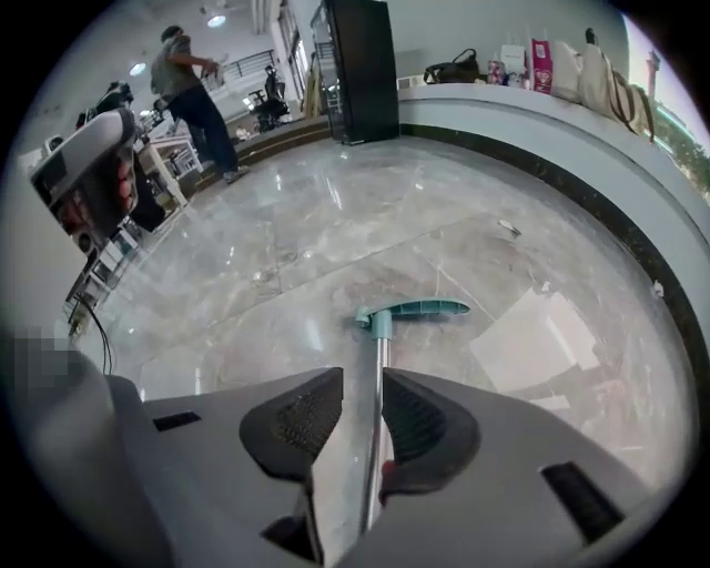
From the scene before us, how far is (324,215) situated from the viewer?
1.215 ft

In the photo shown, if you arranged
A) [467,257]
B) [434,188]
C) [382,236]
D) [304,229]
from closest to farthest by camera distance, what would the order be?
[467,257], [382,236], [304,229], [434,188]

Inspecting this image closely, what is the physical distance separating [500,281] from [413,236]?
15.8 cm

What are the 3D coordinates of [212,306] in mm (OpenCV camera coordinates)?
(-266, 40, 249)

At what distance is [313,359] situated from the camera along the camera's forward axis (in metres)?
0.177

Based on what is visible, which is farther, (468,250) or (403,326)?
(468,250)

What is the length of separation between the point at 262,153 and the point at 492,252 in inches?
90.43

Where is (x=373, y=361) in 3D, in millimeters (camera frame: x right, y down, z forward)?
(16, 81, 169)

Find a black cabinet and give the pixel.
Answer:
(362, 68)

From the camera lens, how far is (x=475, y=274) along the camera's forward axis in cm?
21.5

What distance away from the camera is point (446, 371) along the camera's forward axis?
150mm

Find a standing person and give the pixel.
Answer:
(188, 90)

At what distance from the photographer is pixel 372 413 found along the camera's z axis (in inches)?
5.40

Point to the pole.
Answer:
(382,366)

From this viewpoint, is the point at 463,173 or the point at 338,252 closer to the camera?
the point at 338,252

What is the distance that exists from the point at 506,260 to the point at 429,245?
13.4 centimetres

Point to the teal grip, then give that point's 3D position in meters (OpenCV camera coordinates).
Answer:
[417,311], at (0.065, 0.029, 0.175)

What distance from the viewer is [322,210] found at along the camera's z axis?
39.0cm

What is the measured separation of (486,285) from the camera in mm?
201

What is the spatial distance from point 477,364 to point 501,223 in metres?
0.308

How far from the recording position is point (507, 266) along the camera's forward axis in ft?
0.701
